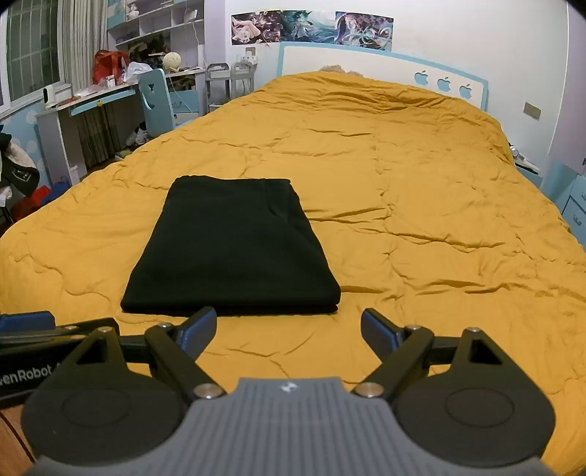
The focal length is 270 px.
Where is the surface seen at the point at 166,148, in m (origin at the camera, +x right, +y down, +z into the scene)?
(-0.436, -0.342, 0.842)

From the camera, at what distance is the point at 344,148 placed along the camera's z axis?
94.2cm

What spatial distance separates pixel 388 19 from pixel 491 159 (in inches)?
52.08

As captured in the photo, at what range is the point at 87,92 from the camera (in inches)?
62.64

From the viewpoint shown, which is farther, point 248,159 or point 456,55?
point 456,55

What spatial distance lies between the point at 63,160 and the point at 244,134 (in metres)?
1.870

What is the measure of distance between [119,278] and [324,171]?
0.586 m

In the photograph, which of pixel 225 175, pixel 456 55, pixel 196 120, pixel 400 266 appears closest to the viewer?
pixel 400 266

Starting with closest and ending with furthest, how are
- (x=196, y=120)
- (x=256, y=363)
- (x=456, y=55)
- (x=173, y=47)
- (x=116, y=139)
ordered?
(x=256, y=363) → (x=196, y=120) → (x=456, y=55) → (x=173, y=47) → (x=116, y=139)

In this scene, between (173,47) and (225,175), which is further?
(173,47)

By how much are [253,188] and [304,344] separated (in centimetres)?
41.3

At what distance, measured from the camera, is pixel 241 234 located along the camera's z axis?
492 mm

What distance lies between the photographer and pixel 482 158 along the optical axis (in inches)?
41.32

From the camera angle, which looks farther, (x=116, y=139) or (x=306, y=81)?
(x=116, y=139)

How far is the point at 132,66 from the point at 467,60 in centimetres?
276.8

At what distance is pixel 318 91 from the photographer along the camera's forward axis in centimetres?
151.7

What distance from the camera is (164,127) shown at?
4.329ft

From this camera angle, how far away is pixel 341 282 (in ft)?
1.416

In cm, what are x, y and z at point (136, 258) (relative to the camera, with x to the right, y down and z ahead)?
(-26.4, 1.9, 41.4)

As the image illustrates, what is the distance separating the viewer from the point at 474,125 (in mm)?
1321

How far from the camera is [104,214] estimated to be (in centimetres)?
51.2

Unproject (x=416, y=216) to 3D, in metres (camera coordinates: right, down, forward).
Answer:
(0.290, -0.073, 0.596)

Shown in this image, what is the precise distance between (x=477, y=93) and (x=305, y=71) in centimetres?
134.7
